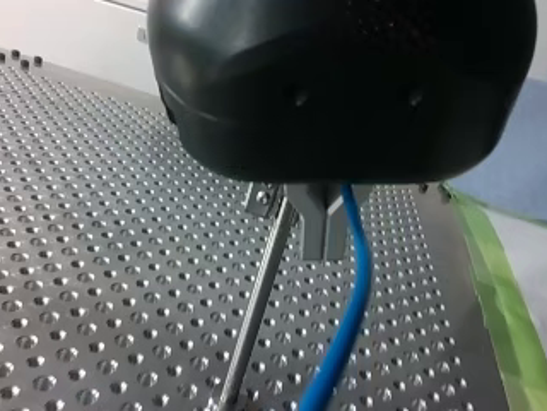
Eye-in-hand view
Point (135, 286): more than 4.9 in from the lens or not? -> Yes
Estimate the distance that separates point (486, 245) and point (62, 148). Use inches. Tell me briefly. -> Approximately 16.0 in.
what is distance of point (238, 393) to the camera
Use inches. Tell me briefly. -> Depth: 9.5 in.
Next, the distance between point (135, 286) and point (238, 393). Use inches. Answer in a sentence. -> The distance is about 4.0 in.
